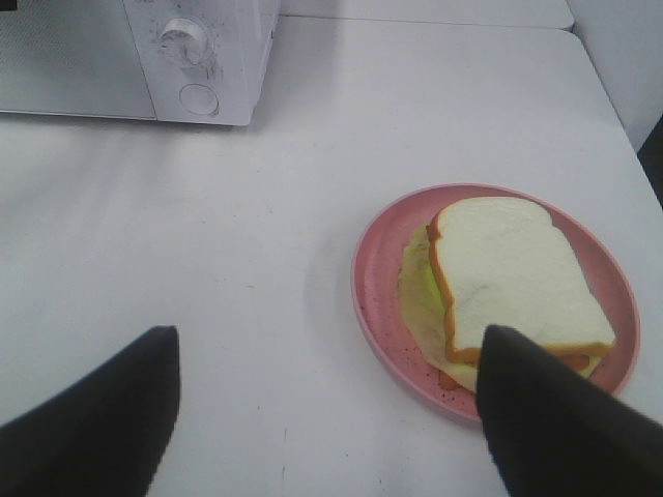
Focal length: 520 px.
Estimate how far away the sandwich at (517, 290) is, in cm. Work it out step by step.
True span ≈ 12.7 cm
Edge pixels: (416, 341), (577, 261)
Span in the image = √((577 - 416)² + (341 - 261)²) = 180 px
Distance from the camera = focal length × true span / span in the image = 520 × 12.7 / 180 = 36.7 cm
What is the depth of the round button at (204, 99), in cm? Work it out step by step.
True span ≈ 3.6 cm
Edge pixels: (180, 99), (218, 99)
Span in the image = 218 - 180 = 38 px
Distance from the camera = focal length × true span / span in the image = 520 × 3.6 / 38 = 49.3 cm
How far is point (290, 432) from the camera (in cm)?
34.6
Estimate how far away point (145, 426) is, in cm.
9.8
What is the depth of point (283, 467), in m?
0.332
